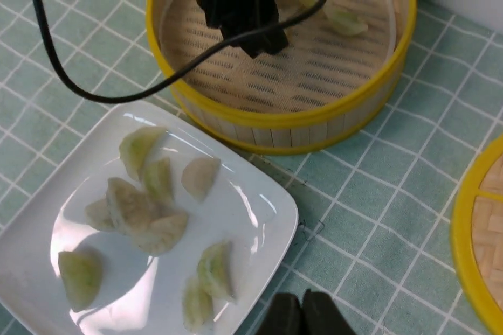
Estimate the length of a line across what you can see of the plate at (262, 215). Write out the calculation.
True size ~ 24.2 cm
Edges: (51, 177), (239, 327)
Apparent size = sqrt((239 - 51)**2 + (327 - 177)**2) = 241 px
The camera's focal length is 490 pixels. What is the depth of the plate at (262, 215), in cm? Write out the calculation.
Distance = focal length * true size / apparent size = 490 * 24.2 / 241 = 49.2 cm
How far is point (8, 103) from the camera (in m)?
0.550
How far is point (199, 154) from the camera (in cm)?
49.1
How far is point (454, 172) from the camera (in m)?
0.474
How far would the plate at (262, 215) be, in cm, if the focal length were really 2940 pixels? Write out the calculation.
Distance = focal length * true size / apparent size = 2940 * 24.2 / 241 = 295.2 cm
